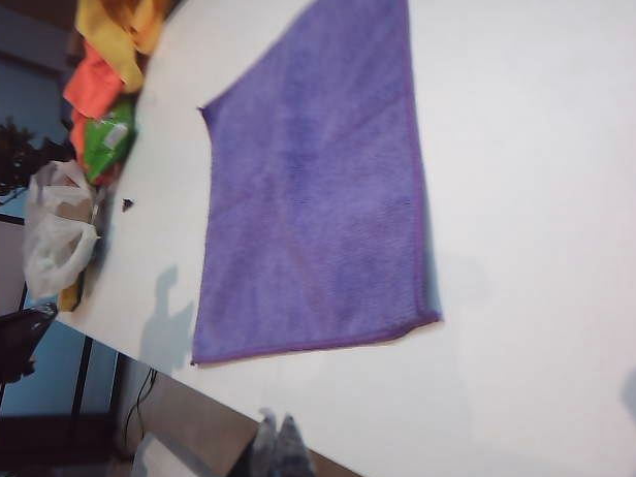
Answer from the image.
How far away from the viewer does the spot at (x=11, y=359) sit?
(1) 27.2 centimeters (2) 40.9 centimeters
(2) 40.9 centimeters
how much deeper in the frame is the spot at (x=95, y=166) than the spot at (x=546, y=112)
(1) 247.1 centimeters (2) 63.8 centimeters (3) 125.5 centimeters (4) 32.4 centimeters
(2) 63.8 centimeters
Depth estimate for the spot at (x=386, y=72), please.
(1) 31.4 centimeters (2) 49.1 centimeters
(1) 31.4 centimeters
What is the depth value of the spot at (x=433, y=287)?
(1) 15.5 centimeters (2) 24.6 centimeters (3) 39.2 centimeters
(2) 24.6 centimeters
Tell me how far into the scene the spot at (x=355, y=112) sits, measured from the camera.
(1) 33.3 centimeters (2) 58.8 centimeters
(1) 33.3 centimeters
What's the straight distance from the spot at (x=95, y=166) over to the spot at (x=546, y=112)?
(1) 23.6 centimeters (2) 81.6 centimeters (3) 43.9 centimeters (4) 12.7 centimeters
(2) 81.6 centimeters
distance from camera to the spot at (x=598, y=428)?
(1) 17.1 centimeters (2) 31.5 centimeters
(1) 17.1 centimeters
